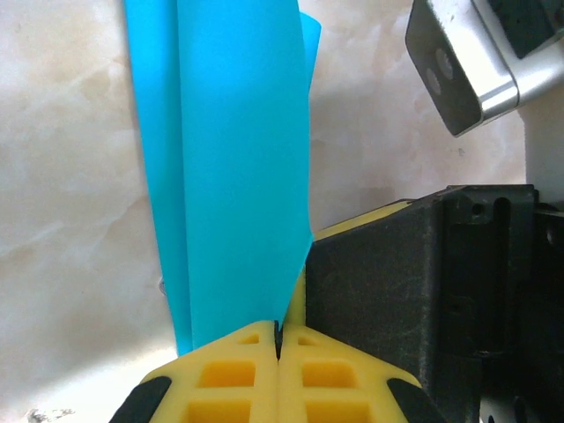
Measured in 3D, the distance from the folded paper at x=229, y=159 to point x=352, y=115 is 3 inches.
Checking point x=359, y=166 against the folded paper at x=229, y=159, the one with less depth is the folded paper at x=229, y=159.
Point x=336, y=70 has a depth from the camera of 6 inches.
